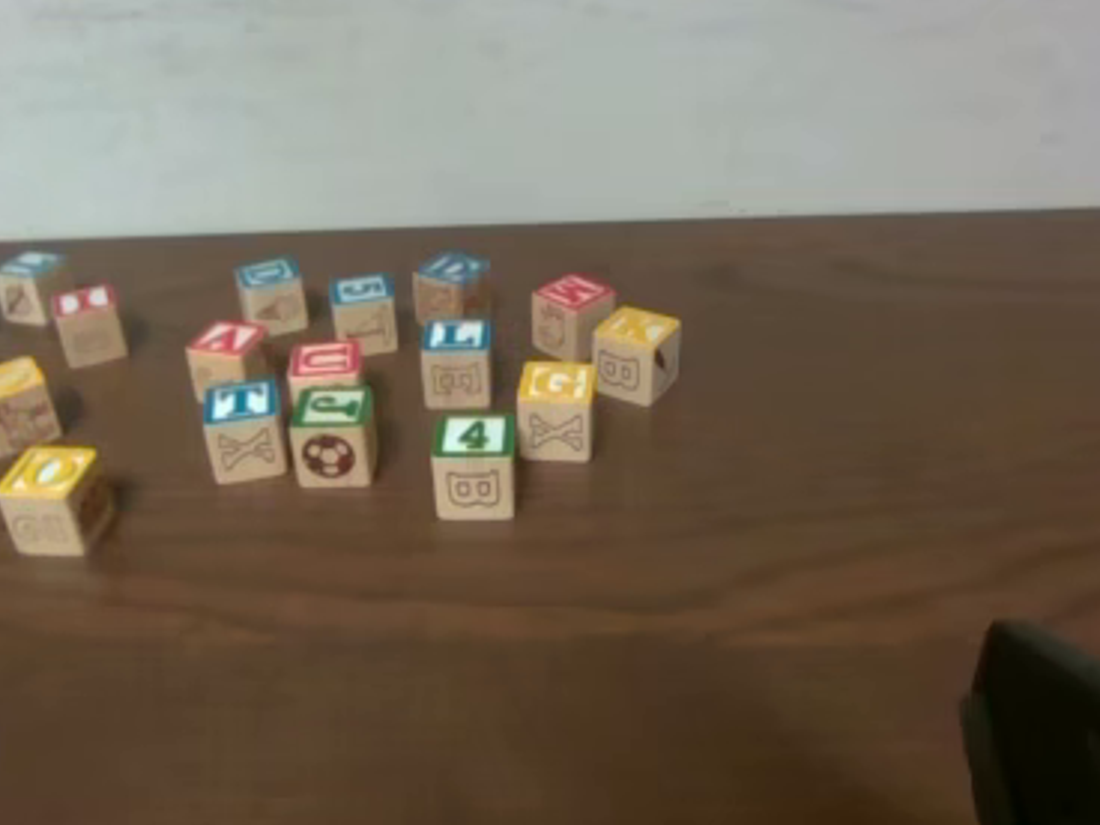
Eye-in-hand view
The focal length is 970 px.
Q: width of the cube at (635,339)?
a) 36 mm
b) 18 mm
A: a
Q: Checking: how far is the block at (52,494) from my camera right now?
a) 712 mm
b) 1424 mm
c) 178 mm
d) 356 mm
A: d
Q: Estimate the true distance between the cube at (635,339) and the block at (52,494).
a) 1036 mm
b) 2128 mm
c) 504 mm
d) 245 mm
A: d
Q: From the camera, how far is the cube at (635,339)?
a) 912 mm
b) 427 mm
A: b
